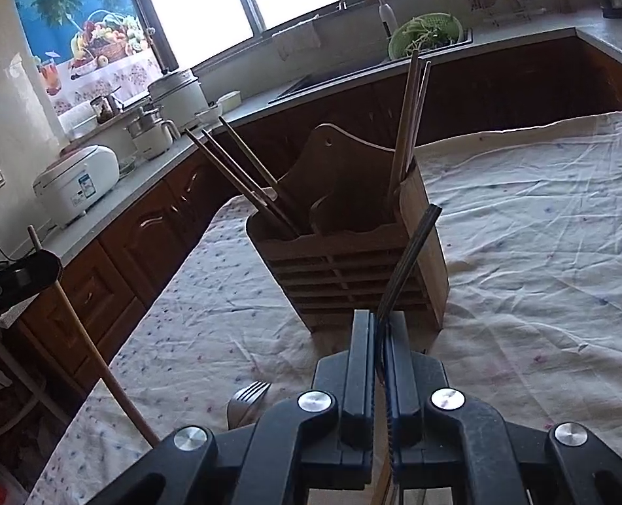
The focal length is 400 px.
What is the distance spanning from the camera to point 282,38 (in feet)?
5.882

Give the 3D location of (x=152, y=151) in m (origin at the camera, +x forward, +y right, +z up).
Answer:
(1.618, -0.699, 0.418)

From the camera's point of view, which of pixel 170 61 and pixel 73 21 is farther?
pixel 170 61

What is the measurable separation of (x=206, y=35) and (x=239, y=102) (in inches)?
26.52

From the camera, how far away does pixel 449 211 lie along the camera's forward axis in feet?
1.598

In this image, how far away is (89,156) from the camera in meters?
1.316

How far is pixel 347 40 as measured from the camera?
1685mm

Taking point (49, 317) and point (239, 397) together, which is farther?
point (49, 317)

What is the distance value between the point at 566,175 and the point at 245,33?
83.01 inches

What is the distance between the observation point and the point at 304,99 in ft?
4.521

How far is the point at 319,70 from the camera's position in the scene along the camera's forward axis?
1785mm

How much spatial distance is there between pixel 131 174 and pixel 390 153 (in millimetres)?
1464

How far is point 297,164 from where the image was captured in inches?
14.68

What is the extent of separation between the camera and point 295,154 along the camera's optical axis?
154.4 centimetres

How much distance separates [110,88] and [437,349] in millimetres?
2228

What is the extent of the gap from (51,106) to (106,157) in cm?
51.7

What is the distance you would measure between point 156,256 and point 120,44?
1490mm

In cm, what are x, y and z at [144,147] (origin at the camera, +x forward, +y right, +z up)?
(161.0, -73.6, 43.5)

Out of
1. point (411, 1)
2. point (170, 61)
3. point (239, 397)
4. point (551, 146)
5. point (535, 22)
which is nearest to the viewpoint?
point (239, 397)

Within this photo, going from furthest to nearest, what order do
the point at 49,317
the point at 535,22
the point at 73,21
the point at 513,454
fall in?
the point at 73,21 > the point at 535,22 > the point at 49,317 > the point at 513,454

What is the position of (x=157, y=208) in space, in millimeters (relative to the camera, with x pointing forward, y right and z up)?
(1349, -547, 145)

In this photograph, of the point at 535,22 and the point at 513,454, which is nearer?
the point at 513,454

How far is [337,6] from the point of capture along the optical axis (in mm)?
1776
